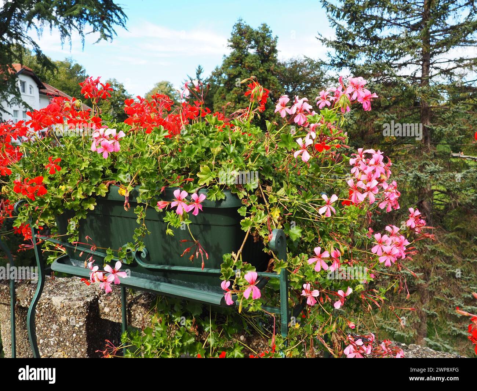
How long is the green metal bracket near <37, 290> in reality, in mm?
429

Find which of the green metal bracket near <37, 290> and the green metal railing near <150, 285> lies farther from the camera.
green metal bracket

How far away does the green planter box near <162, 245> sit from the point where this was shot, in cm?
123.8

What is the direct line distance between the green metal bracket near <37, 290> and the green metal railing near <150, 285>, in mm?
403

